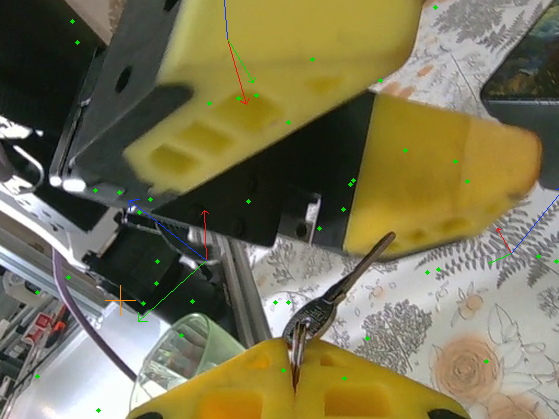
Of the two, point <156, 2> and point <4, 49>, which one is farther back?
point <4, 49>
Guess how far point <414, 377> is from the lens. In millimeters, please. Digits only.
265
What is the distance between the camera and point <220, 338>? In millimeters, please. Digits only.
295
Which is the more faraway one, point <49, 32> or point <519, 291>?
point <519, 291>
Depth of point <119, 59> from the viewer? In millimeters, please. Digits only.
83
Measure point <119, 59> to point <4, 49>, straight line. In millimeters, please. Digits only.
99
